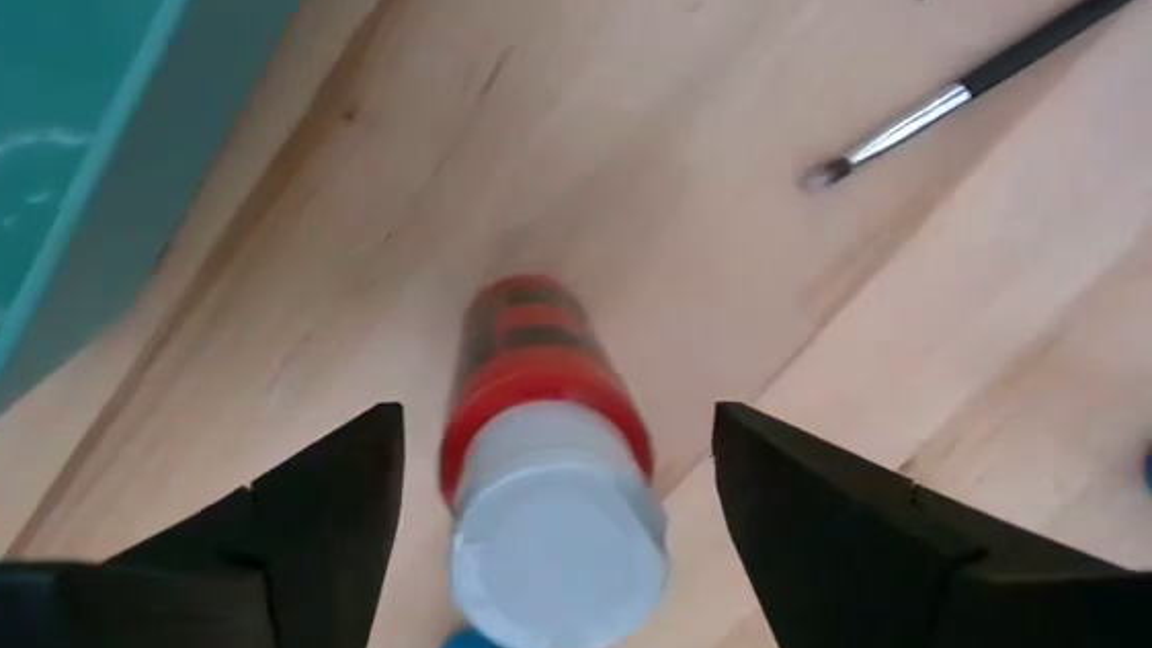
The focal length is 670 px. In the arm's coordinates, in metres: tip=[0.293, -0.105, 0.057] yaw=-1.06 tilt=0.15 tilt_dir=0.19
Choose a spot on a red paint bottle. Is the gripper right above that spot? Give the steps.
Red paint bottle: at (544, 484)
Spot straight below the gripper: (562, 437)
Offset right in the image ≈ -0.006 m
Offset up in the image ≈ 0.007 m (measured in the arm's xy plane; from this camera angle, the point appears below the landing spot)
Image right, in the arm's axes = (cos(yaw), sin(yaw)) = (cos(-1.06), sin(-1.06)) = (0.489, -0.872)
Image up, in the arm's axes = (-sin(yaw), cos(yaw)) = (0.872, 0.489)
Move = offset right × image right + offset up × image up = -0.006 × (0.489, -0.872) + 0.007 × (0.872, 0.489) = (0.003, 0.009) m
New position = tip + move = (0.293, -0.105) + (0.003, 0.009) = (0.296, -0.096) m
Length of the move = √(0.003² + 0.009²) = 0.009 m
Lined up (within 0.02 m)? 0.009 < 0.02, so yes
